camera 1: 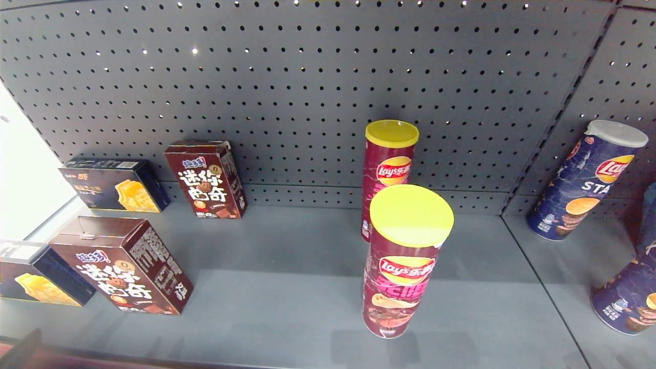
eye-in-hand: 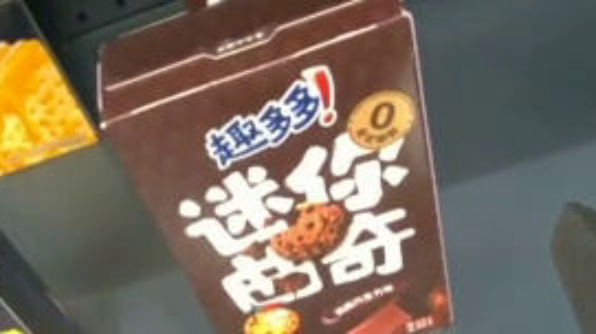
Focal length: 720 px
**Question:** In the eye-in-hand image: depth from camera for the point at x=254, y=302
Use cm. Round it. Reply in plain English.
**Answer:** 26 centimetres or so.

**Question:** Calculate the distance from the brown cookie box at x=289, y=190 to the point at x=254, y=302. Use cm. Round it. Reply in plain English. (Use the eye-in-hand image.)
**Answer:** Around 6 centimetres, point to point.

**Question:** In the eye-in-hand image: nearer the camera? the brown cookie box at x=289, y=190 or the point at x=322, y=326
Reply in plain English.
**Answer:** I'd say the brown cookie box at x=289, y=190.

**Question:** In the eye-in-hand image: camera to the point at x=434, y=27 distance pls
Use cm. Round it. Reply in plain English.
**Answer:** It's 46 centimetres away.

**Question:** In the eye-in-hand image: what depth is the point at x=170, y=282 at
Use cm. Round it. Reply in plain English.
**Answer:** I'd say 36 centimetres.

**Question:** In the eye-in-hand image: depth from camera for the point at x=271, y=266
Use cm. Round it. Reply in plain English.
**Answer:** Roughly 25 centimetres from the viewpoint.

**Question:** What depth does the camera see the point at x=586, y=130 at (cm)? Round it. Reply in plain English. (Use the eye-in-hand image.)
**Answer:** It's about 37 centimetres away.

